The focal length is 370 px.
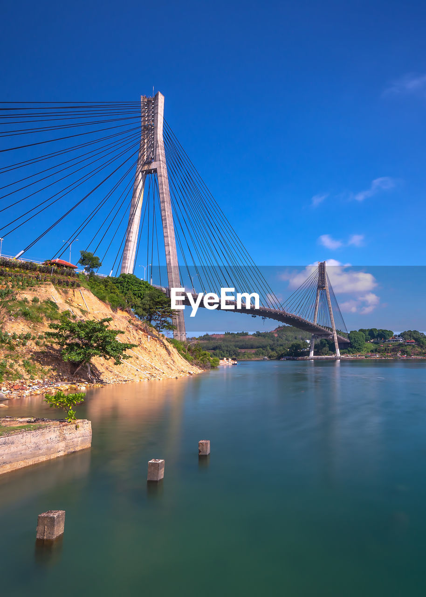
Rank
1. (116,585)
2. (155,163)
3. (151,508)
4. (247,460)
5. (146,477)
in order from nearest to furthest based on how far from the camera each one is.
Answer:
(116,585)
(151,508)
(146,477)
(247,460)
(155,163)

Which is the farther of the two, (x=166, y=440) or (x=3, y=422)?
(x=166, y=440)

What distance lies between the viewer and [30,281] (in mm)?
28375

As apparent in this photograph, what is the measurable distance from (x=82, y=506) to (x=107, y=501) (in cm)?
45

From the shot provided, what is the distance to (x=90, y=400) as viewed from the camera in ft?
59.6

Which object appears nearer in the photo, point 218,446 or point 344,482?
point 344,482

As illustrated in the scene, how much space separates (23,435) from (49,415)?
547 cm

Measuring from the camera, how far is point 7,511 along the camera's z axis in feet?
21.0

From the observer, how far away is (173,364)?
38562mm

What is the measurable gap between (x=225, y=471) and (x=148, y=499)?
7.70ft

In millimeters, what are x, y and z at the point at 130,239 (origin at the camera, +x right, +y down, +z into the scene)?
(-8789, -6214, 39656)

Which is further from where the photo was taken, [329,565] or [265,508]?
[265,508]

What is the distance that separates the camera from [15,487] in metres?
7.30

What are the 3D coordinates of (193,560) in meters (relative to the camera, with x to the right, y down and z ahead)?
(-0.28, 3.66, 5.21)

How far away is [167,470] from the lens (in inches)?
342

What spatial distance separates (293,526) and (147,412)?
1075 cm

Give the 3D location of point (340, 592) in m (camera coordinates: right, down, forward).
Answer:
(1.58, 3.63, 4.62)

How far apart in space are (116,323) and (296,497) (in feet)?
92.5

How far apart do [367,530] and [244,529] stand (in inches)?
79.8

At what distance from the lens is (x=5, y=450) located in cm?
794

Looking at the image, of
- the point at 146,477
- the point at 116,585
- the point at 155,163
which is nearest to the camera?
the point at 116,585

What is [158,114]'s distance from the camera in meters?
39.8

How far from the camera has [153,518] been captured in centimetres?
631
